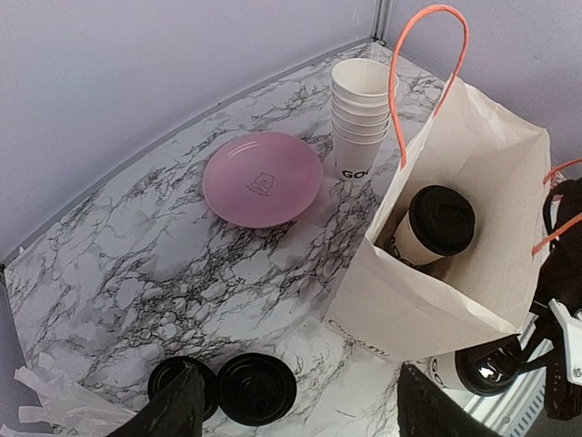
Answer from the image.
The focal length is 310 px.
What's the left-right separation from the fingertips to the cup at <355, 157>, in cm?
8.5 centimetres right or so.
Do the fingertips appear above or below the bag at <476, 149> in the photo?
In the photo, the fingertips are below the bag at <476, 149>.
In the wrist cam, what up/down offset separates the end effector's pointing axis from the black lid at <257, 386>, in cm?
Estimate: 23.0 centimetres down.
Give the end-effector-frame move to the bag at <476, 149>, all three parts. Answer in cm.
Should be 19.0 centimetres right, 4.1 centimetres up and 23.0 centimetres forward.
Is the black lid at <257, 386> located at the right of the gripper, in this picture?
No.
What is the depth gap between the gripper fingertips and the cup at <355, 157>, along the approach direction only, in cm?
Approximately 38.6 centimetres.
